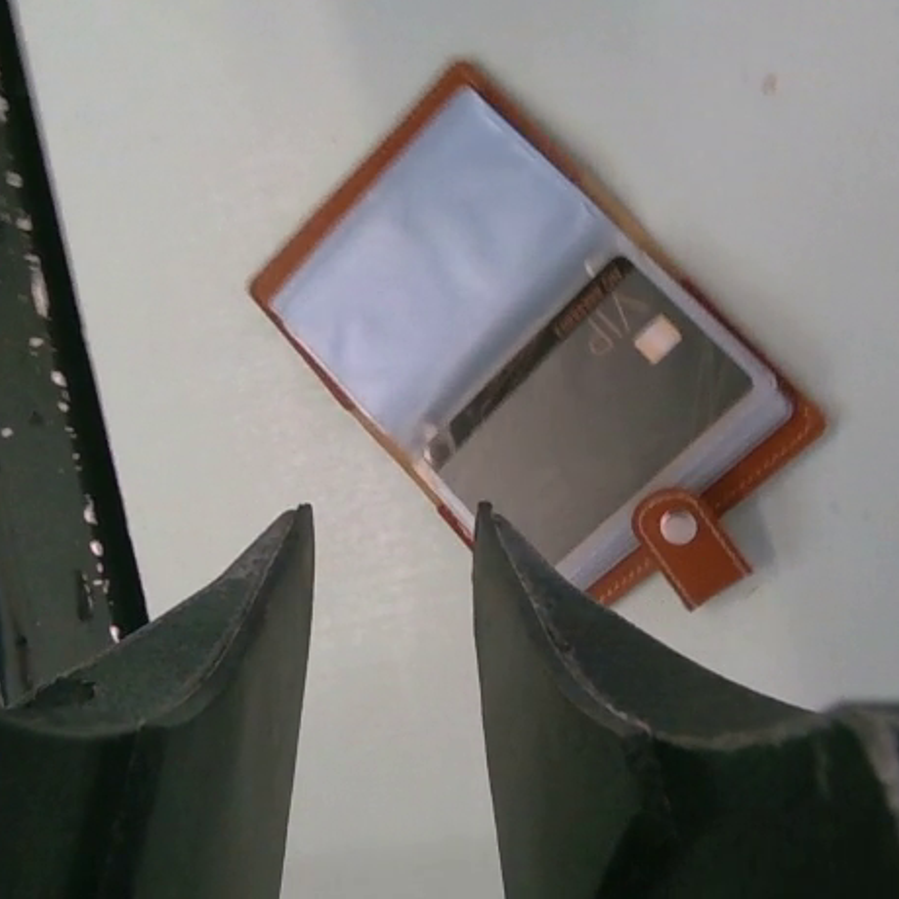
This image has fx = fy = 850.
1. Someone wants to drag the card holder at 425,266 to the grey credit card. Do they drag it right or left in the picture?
right
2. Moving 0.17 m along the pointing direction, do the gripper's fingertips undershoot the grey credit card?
no
